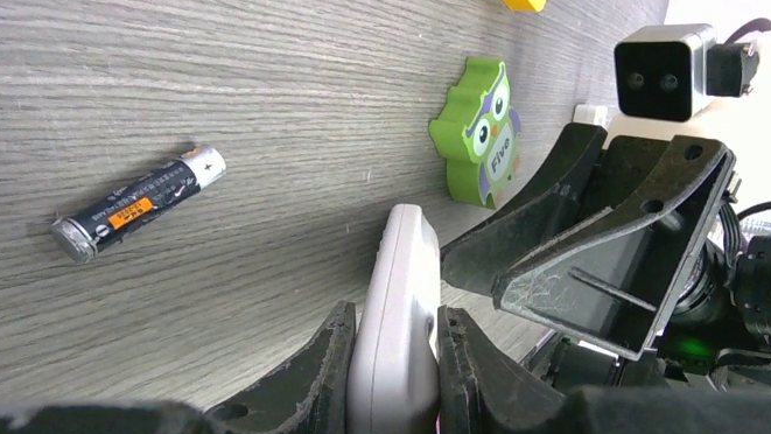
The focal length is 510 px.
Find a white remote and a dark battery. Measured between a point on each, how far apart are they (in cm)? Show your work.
White remote: pixel (394, 322), depth ≈ 12.2 cm
Dark battery: pixel (138, 203), depth ≈ 11.6 cm
Gap in the image plane ≈ 6.6 cm
Depth gap = 12.2 - 11.6 = 0.6 cm
Straight-line distance = √(gap in the image plane² + depth gap²) = √(6.6² + 0.6²) = 6.6 cm
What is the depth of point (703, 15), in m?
0.664
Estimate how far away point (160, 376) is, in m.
0.144
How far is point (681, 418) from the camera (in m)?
0.034
